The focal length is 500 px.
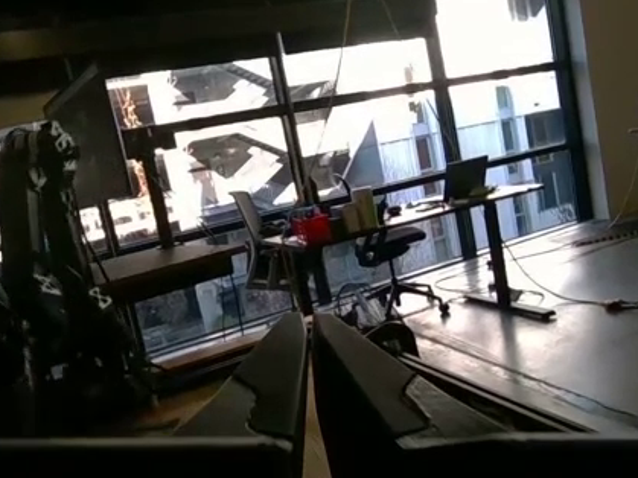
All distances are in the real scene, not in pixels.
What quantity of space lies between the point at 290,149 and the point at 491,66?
213.8cm

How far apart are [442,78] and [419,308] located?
208.6 cm

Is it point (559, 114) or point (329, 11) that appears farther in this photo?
point (559, 114)

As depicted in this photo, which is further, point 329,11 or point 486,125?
point 486,125

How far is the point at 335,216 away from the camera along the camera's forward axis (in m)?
2.599

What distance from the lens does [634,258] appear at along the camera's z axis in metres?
3.972

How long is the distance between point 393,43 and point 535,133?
170.0 centimetres

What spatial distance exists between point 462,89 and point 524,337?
255.0 cm

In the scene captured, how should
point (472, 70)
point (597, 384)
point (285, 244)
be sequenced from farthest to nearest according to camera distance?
1. point (472, 70)
2. point (285, 244)
3. point (597, 384)

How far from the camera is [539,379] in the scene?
236.0 cm

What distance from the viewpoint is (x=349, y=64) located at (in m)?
4.084

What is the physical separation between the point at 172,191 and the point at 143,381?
3.003 meters

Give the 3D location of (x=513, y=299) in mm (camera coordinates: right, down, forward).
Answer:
(1311, 410, 3483)

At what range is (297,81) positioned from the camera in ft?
12.842

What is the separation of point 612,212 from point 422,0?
2624 mm

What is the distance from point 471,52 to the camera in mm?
4584

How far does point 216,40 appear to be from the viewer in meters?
3.615

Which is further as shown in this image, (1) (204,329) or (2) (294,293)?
(1) (204,329)

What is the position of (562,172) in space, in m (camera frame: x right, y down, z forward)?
(2.349, -0.641, 5.048)

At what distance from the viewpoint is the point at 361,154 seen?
4.171 metres

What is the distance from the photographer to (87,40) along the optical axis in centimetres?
320.2

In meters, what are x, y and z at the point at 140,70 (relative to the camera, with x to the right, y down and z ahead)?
(-1.280, -1.209, 3.434)

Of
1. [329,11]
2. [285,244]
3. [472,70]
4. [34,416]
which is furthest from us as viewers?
[472,70]
